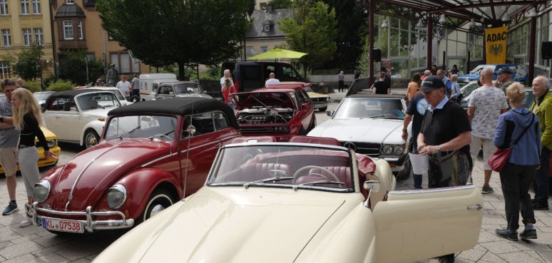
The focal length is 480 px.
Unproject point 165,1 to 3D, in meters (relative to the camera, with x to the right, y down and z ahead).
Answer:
(-7.30, -8.65, 32.04)

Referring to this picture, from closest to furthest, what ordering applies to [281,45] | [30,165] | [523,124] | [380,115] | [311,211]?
[311,211] < [523,124] < [30,165] < [380,115] < [281,45]

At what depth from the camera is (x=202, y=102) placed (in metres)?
7.48

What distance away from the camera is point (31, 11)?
187 feet

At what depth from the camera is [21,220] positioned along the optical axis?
22.6 feet

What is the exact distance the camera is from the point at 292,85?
14304mm

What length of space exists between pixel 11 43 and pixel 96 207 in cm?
6049

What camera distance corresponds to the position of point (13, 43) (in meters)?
57.1

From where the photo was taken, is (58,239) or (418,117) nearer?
(58,239)

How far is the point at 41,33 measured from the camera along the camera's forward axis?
188 feet

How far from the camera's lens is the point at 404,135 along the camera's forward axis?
777 centimetres

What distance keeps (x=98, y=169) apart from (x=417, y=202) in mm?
3772

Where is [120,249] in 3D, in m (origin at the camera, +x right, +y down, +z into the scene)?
(-1.10, 0.83, 3.40)

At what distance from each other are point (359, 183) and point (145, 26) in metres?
30.2

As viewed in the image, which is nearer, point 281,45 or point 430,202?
point 430,202

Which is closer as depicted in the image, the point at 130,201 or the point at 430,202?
the point at 430,202

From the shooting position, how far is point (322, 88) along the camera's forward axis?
3454 cm

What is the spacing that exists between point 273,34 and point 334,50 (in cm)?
2542

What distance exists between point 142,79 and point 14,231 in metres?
20.0

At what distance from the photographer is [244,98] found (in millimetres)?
12322

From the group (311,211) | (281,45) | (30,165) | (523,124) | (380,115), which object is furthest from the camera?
(281,45)

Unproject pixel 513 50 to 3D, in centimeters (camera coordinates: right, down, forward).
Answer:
(1897, -648, 3812)

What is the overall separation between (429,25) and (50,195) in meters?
23.8
